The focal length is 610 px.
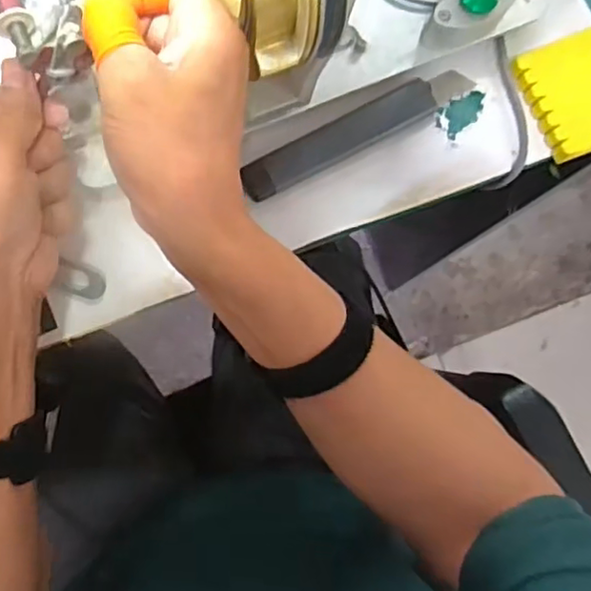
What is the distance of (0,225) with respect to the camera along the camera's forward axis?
282 millimetres

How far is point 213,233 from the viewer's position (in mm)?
265

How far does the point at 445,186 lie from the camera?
44.2cm

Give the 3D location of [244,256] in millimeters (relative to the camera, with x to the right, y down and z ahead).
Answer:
(-25, -17, 274)

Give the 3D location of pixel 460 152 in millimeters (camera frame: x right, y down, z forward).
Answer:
(109, -100, 448)

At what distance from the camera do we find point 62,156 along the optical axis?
0.34 meters

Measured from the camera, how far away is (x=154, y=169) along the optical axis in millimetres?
249

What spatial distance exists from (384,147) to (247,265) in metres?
0.20

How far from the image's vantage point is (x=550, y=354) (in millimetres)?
1170

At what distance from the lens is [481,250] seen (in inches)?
47.30

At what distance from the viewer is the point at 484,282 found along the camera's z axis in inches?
46.01

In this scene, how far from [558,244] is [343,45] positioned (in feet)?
2.93

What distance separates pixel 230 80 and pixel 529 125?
268mm

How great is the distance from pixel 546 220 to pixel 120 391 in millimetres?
909

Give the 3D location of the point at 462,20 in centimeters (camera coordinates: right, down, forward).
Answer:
(10.2, -17.7, 41.5)

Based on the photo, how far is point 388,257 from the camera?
114.7 cm

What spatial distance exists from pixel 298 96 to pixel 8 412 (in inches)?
10.01
